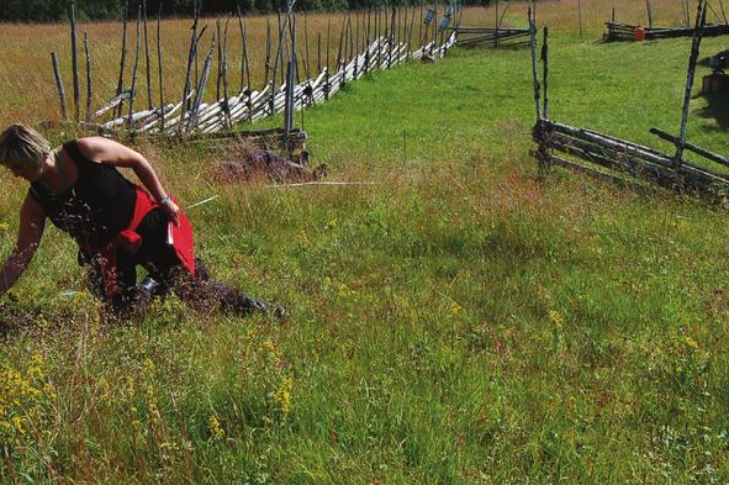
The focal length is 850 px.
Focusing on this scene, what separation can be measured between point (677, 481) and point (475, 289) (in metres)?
2.51

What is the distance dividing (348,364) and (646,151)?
6.80m

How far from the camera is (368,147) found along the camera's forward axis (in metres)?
13.1

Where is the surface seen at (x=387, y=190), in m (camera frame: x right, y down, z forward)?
(0.24, -0.53, 8.77)

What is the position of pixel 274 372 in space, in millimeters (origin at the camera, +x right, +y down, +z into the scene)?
(-400, 573, 3777)

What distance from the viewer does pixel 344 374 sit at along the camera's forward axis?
4.05 m

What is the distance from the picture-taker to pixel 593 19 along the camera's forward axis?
135 feet

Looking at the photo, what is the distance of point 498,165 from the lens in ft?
35.4

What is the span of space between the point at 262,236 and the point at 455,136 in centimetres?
747

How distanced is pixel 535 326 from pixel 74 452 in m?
3.15

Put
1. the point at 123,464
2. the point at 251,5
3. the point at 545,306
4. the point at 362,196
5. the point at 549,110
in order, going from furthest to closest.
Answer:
the point at 251,5 > the point at 549,110 > the point at 362,196 > the point at 545,306 > the point at 123,464

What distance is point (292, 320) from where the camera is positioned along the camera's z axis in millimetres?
4986

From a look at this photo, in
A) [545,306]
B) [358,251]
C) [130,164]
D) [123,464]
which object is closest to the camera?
[123,464]

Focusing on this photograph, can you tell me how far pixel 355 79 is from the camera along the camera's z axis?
22499mm

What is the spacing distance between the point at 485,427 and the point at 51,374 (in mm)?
1904

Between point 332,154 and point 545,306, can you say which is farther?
point 332,154

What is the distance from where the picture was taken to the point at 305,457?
3.30 m

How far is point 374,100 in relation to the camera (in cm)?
1936

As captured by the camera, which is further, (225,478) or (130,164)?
(130,164)

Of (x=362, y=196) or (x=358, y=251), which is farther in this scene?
(x=362, y=196)

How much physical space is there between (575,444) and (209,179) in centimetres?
583

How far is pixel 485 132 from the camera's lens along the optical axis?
14453mm

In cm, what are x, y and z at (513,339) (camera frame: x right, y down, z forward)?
(90, 59, 520)
